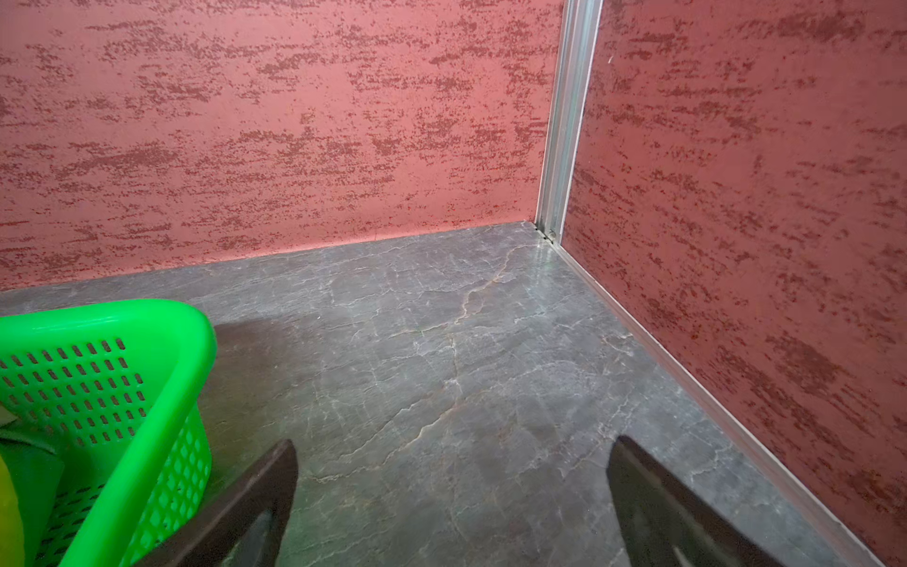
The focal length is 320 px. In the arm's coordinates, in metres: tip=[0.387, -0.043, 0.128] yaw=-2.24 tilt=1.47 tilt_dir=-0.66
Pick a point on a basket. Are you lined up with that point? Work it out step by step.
Basket: pixel (105, 369)
Where the gripper would land if it went straight down: below the picture
Offset right in the picture ≈ -0.213 m
Offset up in the picture ≈ 0.087 m
Picture right, in the arm's axes = (cos(yaw), sin(yaw)) = (cos(-2.24), sin(-2.24)) = (-0.620, -0.784)
Picture up, in the arm's axes = (-sin(yaw), cos(yaw)) = (0.784, -0.620)
Move = offset right × picture right + offset up × picture up = -0.213 × (-0.620, -0.784) + 0.087 × (0.784, -0.620) = (0.200, 0.113) m
New position = tip + move = (0.387, -0.043) + (0.200, 0.113) = (0.587, 0.070) m
Distance to move = √(0.200² + 0.113²) = 0.230 m
Lined up (within 0.02 m)? 0.230 ≥ 0.02, so no
